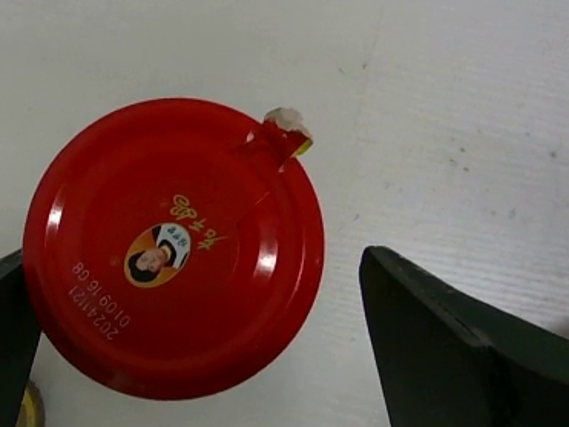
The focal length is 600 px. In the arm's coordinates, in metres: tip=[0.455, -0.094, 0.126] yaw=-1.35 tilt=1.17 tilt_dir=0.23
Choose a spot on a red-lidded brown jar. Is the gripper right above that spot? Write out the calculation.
Red-lidded brown jar: pixel (177, 246)
Going straight down, the gripper lands at: (202, 261)
Error right in the picture ≈ -0.004 m
Error up in the picture ≈ -0.001 m
Picture right, in the arm's axes = (cos(yaw), sin(yaw)) = (cos(-1.35), sin(-1.35)) = (0.219, -0.976)
Picture up, in the arm's axes = (-sin(yaw), cos(yaw)) = (0.976, 0.219)
Move = error right * picture right + error up * picture up = -0.004 * (0.219, -0.976) + (-0.001) * (0.976, 0.219) = (-0.002, 0.004) m
Target = tip + move = (0.455, -0.094) + (-0.002, 0.004) = (0.453, -0.090) m
Distance to move = sqrt((-0.002)^2 + 0.004^2) = 0.004 m
Lined up (within 0.02 m)? 0.004 < 0.02, so yes
